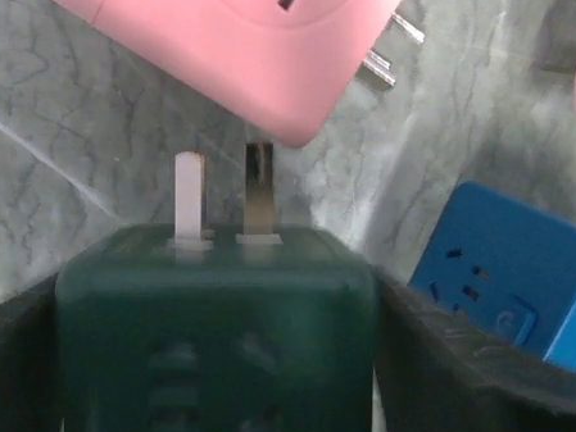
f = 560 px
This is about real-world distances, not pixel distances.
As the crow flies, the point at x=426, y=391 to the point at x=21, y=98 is 11.8 centimeters.
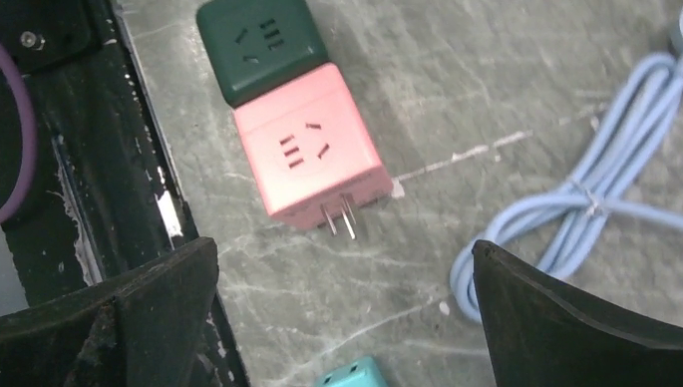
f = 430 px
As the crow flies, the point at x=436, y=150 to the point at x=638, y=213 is 11.4 centimeters.
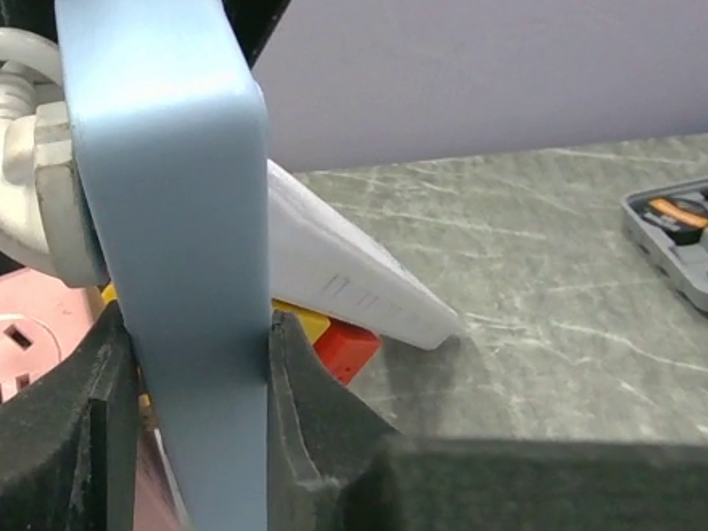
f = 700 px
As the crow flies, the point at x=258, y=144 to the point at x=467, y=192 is 54.6 centimeters.
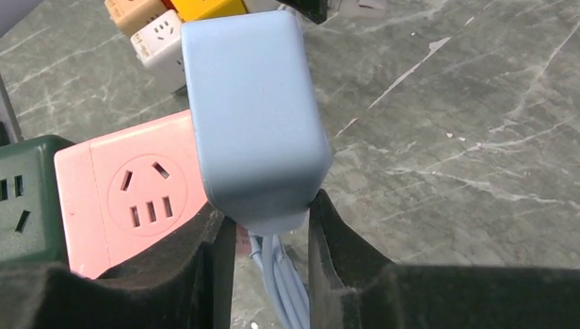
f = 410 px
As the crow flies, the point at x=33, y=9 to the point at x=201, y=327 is 71.4 centimeters.
